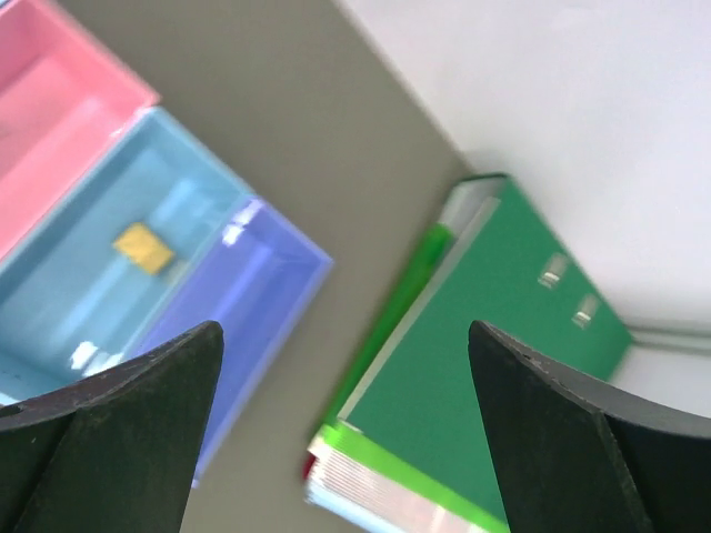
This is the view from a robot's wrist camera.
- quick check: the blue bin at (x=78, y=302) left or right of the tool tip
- Left
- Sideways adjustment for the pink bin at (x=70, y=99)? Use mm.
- 181mm left
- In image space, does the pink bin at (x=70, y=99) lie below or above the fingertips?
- Above
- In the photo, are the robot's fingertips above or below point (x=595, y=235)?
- Below
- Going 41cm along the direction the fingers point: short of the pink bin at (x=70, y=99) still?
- No
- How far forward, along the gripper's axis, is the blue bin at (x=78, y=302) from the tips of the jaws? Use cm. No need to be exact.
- 9cm
